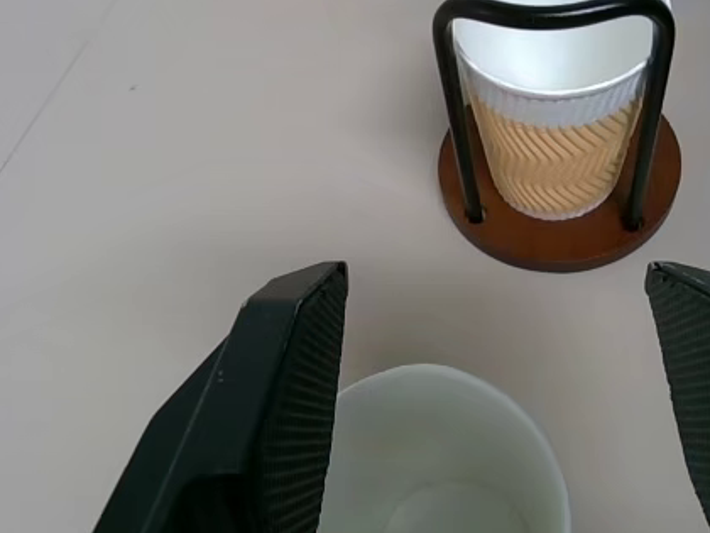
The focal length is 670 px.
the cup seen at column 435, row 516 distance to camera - 23.4 cm
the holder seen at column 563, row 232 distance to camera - 26.7 cm
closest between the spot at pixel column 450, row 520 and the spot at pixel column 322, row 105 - the spot at pixel column 450, row 520
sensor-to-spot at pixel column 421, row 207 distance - 30.0 cm
